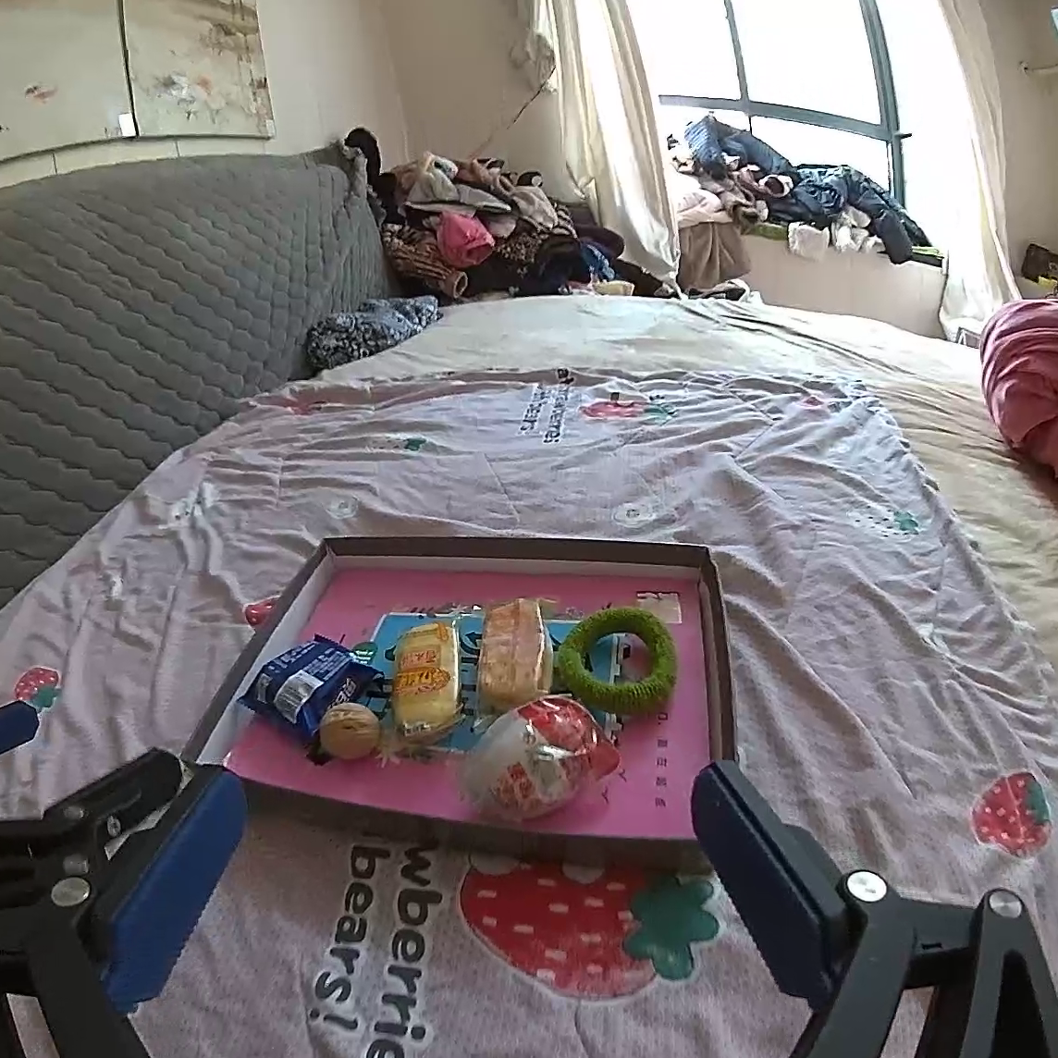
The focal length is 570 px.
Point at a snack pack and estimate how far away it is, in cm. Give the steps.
Pixel: (315, 677)
Endpoints: (271, 719), (344, 647)
Apparent span = sqrt((344 - 271)^2 + (719 - 647)^2) = 103 px
Real span: about 6.6 cm
Distance = focal length * real span / apparent span = 570 * 6.6 / 103 = 36.5 cm
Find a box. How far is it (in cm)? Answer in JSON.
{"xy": [356, 581], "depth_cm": 45.2}
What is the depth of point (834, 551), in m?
0.39
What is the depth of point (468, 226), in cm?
145.2
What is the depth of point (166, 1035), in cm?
18.9
